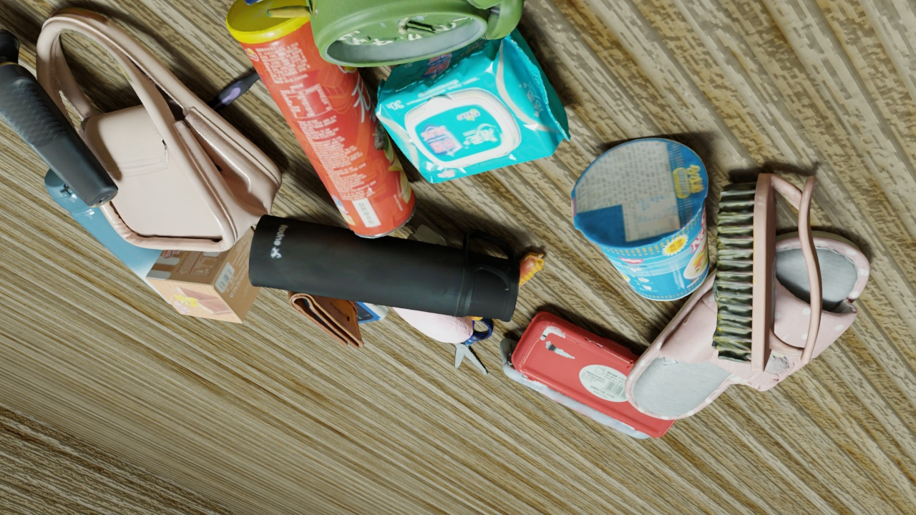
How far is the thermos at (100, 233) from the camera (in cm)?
79.4
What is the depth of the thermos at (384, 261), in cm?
62.3
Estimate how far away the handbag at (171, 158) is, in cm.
61.2
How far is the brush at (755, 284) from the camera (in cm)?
49.3
